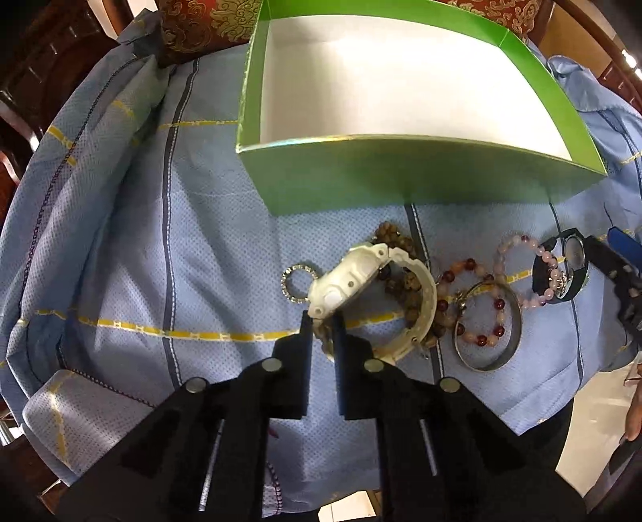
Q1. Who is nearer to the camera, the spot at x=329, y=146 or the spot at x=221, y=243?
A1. The spot at x=329, y=146

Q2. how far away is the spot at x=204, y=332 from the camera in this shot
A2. 12.9 cm

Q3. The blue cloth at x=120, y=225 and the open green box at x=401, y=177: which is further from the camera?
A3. The blue cloth

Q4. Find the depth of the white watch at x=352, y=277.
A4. 10.4 cm

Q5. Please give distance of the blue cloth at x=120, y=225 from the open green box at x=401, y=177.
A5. 19.7 cm

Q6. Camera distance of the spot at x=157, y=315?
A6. 12.7 cm

